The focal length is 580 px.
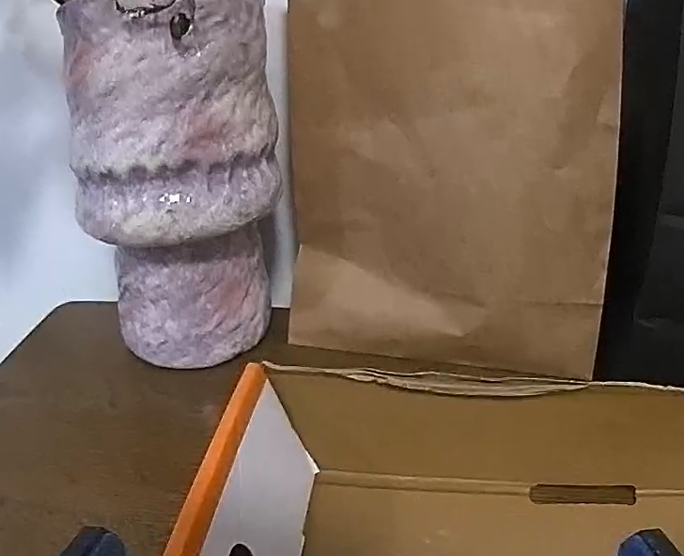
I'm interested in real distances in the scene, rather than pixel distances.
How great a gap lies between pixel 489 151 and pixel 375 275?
0.107 m

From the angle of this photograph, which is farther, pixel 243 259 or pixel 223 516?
pixel 243 259

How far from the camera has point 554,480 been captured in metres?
0.260

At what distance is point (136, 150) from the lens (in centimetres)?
28.9

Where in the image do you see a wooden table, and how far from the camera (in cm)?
[18,443], 30.1 cm

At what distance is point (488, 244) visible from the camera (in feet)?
1.114

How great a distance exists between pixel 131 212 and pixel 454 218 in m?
0.186

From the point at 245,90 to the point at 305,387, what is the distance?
16.8 cm

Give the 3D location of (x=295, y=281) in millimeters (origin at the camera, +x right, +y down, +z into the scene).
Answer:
(-31, 2, 390)

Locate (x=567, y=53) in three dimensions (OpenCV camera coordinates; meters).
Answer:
(0.126, -0.133, 0.299)

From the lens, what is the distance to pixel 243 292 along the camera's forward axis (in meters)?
0.369

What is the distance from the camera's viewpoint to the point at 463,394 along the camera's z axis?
24.4 cm

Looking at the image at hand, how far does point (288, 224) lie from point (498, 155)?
15.9cm

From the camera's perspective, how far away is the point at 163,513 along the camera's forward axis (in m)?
0.258

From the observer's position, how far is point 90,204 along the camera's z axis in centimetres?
31.4

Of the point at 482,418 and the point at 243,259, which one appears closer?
the point at 482,418

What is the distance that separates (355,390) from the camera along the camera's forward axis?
0.819 ft

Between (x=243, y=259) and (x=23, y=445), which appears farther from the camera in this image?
(x=243, y=259)
